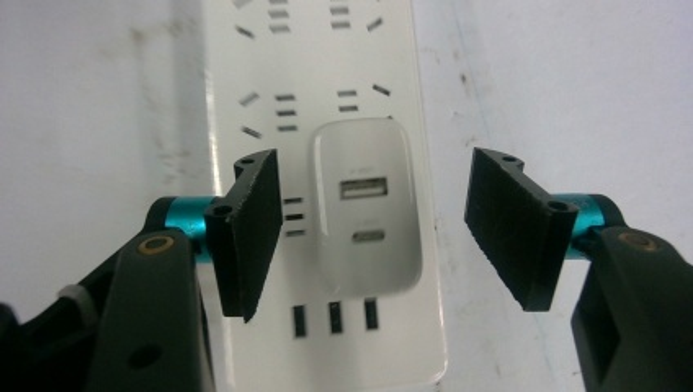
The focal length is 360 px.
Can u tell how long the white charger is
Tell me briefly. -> The estimate for the length of the white charger is 6.9 centimeters.
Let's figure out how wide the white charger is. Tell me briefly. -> The white charger is approximately 3.9 centimeters in width.
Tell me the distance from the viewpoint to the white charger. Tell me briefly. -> Looking through the camera, the white charger is about 13.8 centimeters away.
